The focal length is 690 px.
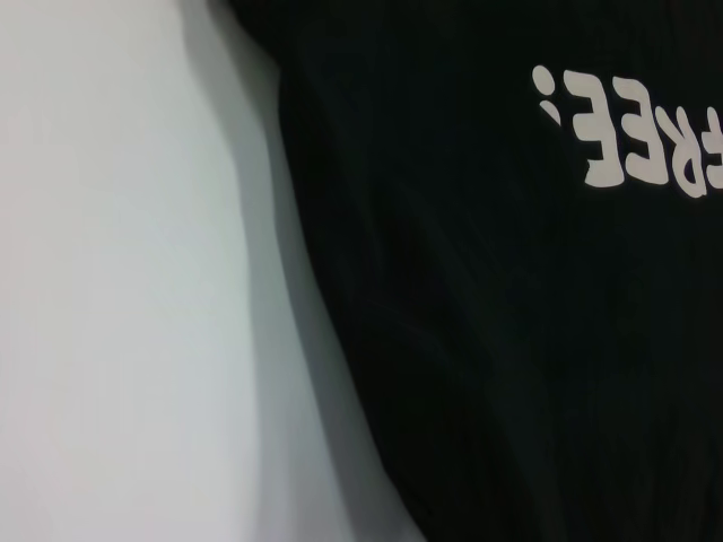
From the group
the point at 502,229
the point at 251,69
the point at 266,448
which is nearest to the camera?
the point at 266,448

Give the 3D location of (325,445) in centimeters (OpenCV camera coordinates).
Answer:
(-0.8, 4.8, 19.5)

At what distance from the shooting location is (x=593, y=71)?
328 mm

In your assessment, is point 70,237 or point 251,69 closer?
point 70,237

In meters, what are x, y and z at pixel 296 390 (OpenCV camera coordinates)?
(-0.016, 0.032, 0.194)

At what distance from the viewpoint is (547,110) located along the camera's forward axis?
295 mm

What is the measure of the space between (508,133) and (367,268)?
0.102 metres

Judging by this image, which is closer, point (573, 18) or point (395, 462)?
point (395, 462)

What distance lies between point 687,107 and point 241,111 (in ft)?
0.908

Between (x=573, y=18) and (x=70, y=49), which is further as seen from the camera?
(x=573, y=18)

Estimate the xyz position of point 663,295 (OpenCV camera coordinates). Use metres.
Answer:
(0.141, 0.009, 0.316)

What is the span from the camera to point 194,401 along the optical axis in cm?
17.6

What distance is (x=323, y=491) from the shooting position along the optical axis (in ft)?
0.627

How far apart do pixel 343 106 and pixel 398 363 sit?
81 millimetres

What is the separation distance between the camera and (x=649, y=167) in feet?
1.106

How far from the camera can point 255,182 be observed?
20.5 cm

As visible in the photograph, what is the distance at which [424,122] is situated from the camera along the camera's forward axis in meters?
0.241

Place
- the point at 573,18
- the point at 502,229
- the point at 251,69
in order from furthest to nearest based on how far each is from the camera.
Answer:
the point at 573,18
the point at 502,229
the point at 251,69

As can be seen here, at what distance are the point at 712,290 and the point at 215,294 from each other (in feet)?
0.874

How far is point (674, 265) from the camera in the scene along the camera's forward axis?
32.9 cm

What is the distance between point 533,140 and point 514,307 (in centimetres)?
7.7

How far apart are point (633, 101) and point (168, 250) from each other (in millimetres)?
260

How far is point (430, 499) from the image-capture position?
208mm
